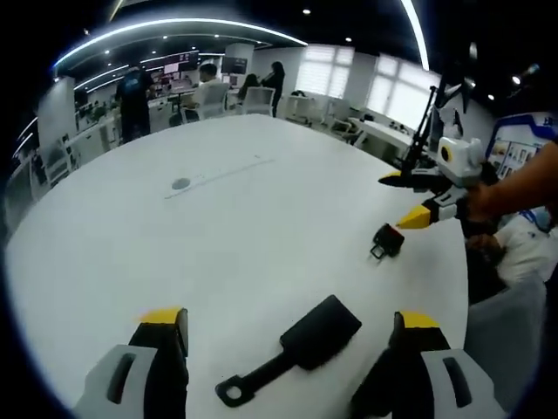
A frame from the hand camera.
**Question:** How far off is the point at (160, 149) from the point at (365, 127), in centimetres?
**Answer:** 246.3 centimetres.

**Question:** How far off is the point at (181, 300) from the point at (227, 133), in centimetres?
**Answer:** 62.2 centimetres.

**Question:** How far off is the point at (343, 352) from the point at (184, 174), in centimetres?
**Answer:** 43.6 centimetres.

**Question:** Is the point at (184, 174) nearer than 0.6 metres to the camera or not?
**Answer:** Yes.

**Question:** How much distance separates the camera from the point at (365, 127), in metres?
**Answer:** 2.104 metres.

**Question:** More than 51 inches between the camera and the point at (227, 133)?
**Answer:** No.

